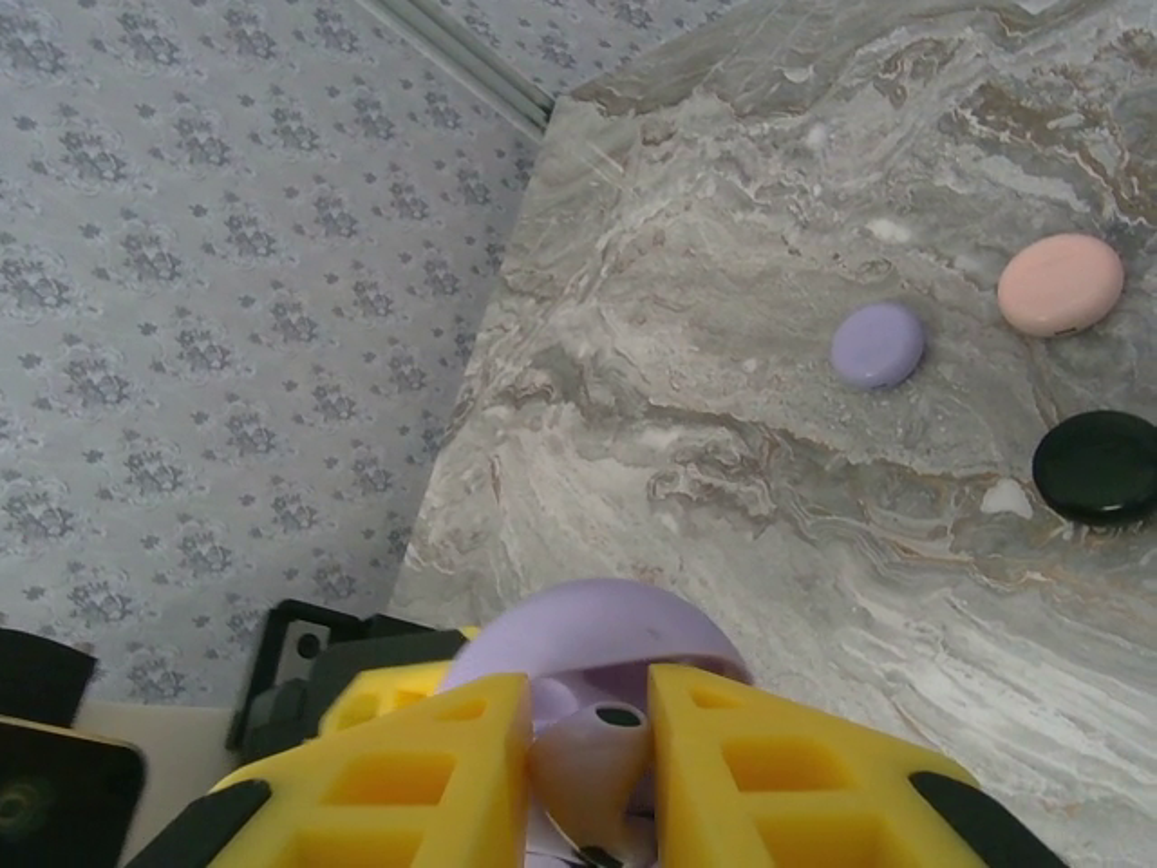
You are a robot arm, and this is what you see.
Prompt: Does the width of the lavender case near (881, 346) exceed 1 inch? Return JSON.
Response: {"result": true}

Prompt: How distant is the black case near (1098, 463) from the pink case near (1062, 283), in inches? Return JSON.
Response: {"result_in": 3.5}

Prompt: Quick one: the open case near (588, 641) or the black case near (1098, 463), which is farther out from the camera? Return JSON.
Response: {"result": "black case"}

